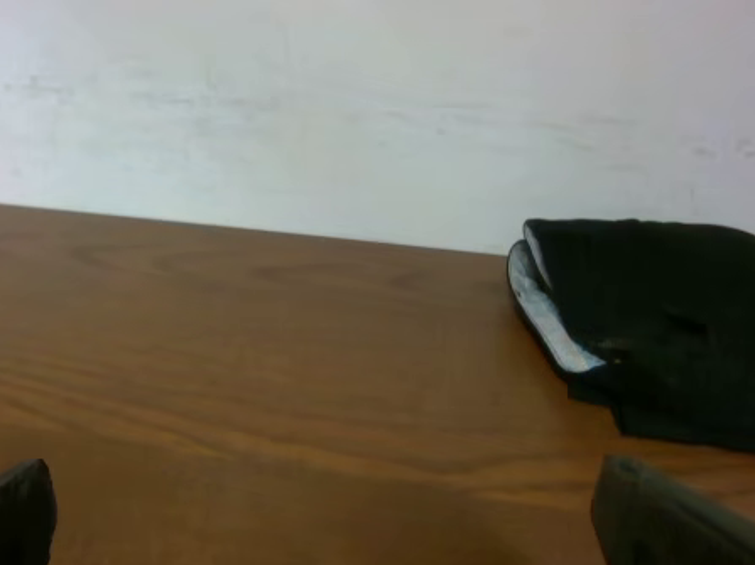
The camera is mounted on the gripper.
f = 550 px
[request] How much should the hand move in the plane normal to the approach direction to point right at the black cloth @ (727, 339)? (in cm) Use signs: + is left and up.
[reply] -29.9, -12.1
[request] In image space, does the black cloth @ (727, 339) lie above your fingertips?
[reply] yes
